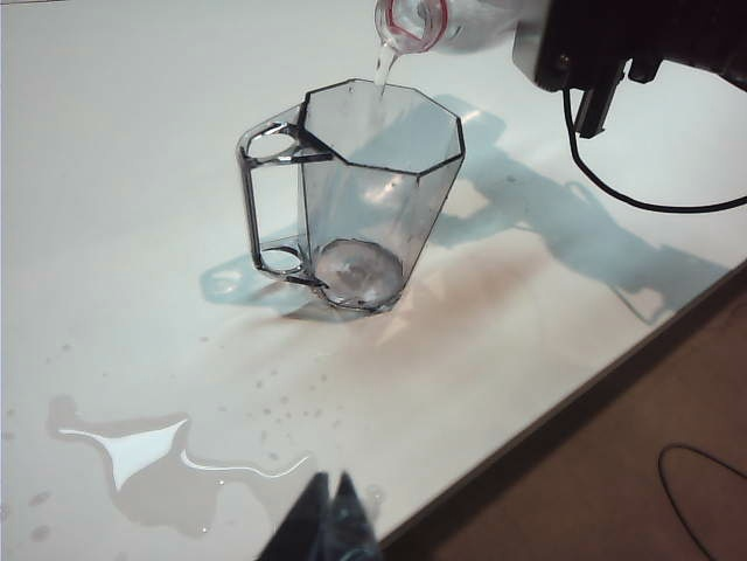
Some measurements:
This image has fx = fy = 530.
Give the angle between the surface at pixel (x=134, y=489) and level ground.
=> 0 degrees
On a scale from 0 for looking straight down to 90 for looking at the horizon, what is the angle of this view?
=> 44 degrees
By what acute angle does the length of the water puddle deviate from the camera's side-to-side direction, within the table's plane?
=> 15 degrees
